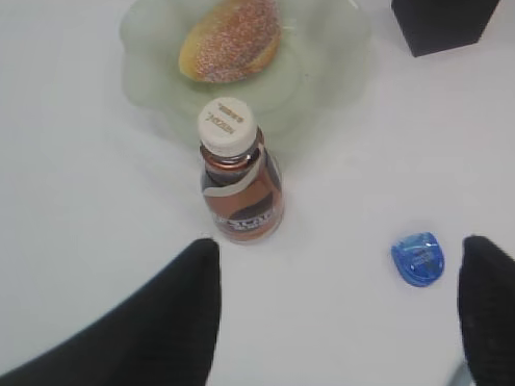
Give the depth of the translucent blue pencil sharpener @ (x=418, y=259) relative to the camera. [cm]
40.2
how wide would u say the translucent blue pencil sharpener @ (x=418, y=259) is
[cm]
3.7
